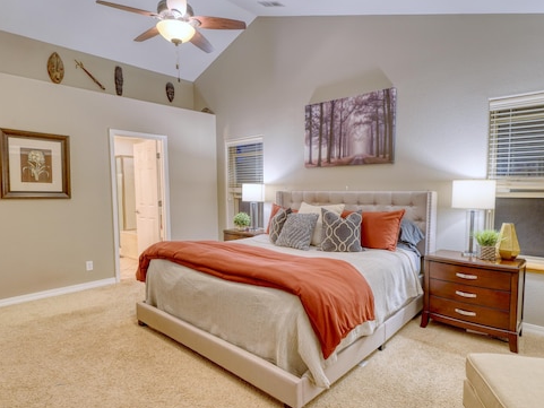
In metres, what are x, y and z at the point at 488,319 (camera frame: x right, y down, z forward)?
(1.77, 0.94, 2.56)

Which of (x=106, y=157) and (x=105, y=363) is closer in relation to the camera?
(x=105, y=363)

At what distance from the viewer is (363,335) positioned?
2.20m

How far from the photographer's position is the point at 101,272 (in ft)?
14.7

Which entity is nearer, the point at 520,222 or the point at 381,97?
the point at 520,222

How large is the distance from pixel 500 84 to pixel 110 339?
4.16 meters

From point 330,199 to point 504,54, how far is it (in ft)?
7.22

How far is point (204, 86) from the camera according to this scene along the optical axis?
5.87 meters

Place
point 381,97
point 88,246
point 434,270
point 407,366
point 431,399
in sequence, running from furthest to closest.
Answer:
1. point 88,246
2. point 381,97
3. point 434,270
4. point 407,366
5. point 431,399

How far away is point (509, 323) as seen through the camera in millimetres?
2460

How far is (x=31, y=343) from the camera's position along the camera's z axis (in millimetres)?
2811

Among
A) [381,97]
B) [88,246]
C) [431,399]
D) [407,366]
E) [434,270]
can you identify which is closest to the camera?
[431,399]

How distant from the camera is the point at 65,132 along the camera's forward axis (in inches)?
162

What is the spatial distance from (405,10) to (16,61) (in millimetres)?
4596

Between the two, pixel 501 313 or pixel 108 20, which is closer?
pixel 501 313

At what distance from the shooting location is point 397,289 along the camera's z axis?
2660 mm

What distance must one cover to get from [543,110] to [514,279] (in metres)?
1.53

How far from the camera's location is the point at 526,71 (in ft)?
9.10

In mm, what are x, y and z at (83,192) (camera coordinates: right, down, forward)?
(-2442, -140, 4296)

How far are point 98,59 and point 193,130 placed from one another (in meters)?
1.62

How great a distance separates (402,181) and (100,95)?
400cm

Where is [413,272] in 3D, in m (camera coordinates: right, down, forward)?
(1.31, 0.64, 2.94)

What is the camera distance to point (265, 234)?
166 inches
